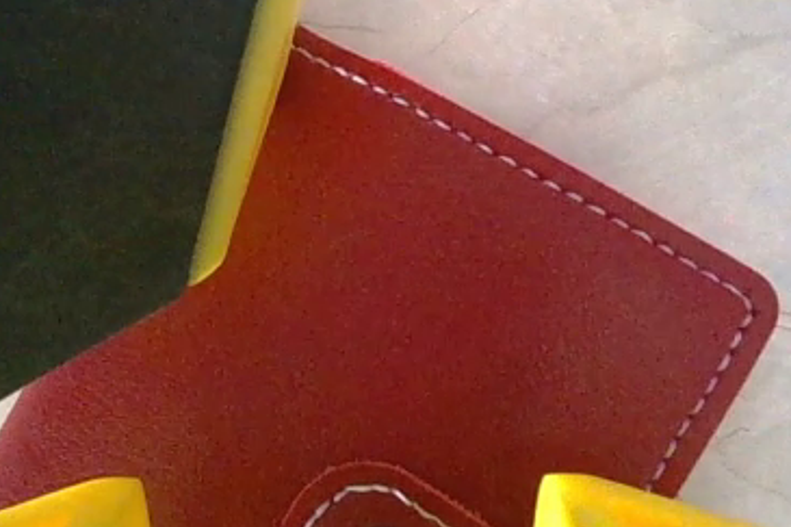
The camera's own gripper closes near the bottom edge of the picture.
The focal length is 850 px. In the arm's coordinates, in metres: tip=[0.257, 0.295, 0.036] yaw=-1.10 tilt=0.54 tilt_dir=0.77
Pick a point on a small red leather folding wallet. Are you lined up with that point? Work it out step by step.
Small red leather folding wallet: pixel (467, 328)
Going straight down, the gripper lands at: (354, 493)
Gap right in the picture ≈ 0.014 m
Gap up in the picture ≈ 0.020 m
Picture right, in the arm's axes = (cos(yaw), sin(yaw)) = (cos(-1.10), sin(-1.10)) = (0.454, -0.891)
Picture up, in the arm's axes = (-sin(yaw), cos(yaw)) = (0.891, 0.454)
Move = gap right · picture right + gap up · picture up = 0.014 · (0.454, -0.891) + 0.020 · (0.891, 0.454) = (0.024, -0.003) m
Goal = tip + move = (0.257, 0.295) + (0.024, -0.003) = (0.281, 0.292) m
Distance to move = √(0.024² + (-0.003)²) = 0.024 m
Lined up (within 0.02 m)? 0.024 ≥ 0.02, so no
